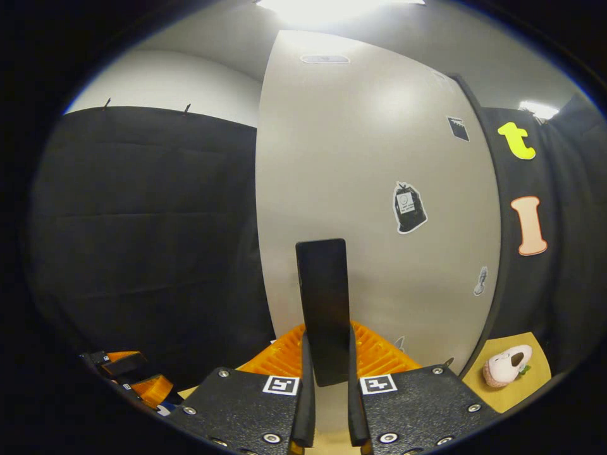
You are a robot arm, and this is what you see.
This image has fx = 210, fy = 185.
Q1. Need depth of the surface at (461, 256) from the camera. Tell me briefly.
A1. It's about 0.157 m away.

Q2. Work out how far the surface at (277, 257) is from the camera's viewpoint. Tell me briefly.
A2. About 0.157 m from the camera.

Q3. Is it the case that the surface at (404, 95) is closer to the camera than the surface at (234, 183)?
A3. Yes

